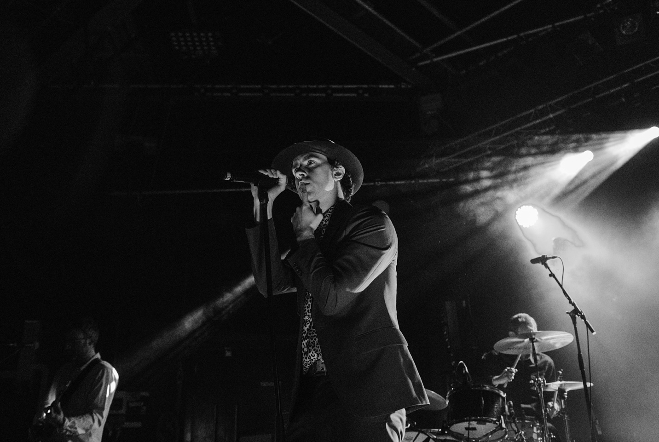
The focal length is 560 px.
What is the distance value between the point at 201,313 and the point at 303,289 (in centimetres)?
599

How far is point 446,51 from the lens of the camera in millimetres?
6521

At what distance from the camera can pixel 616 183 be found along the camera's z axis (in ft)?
23.9

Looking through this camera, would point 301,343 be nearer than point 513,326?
Yes

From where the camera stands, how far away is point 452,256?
8517 mm

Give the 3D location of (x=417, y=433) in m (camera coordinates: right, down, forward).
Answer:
(0.77, 1.87, 4.92)

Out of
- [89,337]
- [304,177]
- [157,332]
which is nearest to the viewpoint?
[304,177]

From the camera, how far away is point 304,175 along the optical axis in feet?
8.25

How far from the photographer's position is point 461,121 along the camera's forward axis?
23.5ft

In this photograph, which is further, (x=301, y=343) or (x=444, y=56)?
(x=444, y=56)

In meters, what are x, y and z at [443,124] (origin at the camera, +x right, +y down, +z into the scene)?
(1.50, -1.26, 7.31)

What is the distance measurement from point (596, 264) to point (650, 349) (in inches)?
50.0

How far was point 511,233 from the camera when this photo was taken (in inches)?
323

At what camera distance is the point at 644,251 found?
22.8 feet

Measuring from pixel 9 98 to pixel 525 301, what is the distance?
704 cm

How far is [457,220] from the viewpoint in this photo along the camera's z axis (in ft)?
27.5

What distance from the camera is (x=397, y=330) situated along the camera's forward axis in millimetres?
1943

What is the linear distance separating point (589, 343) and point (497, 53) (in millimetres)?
4122

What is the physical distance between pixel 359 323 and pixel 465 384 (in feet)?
12.6

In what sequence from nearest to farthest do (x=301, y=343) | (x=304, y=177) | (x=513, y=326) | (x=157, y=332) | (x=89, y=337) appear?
1. (x=301, y=343)
2. (x=304, y=177)
3. (x=89, y=337)
4. (x=513, y=326)
5. (x=157, y=332)

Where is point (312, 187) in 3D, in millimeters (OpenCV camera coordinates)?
(-77, -148, 2488)

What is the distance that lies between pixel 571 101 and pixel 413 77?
71.2 inches

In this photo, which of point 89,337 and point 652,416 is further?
point 652,416
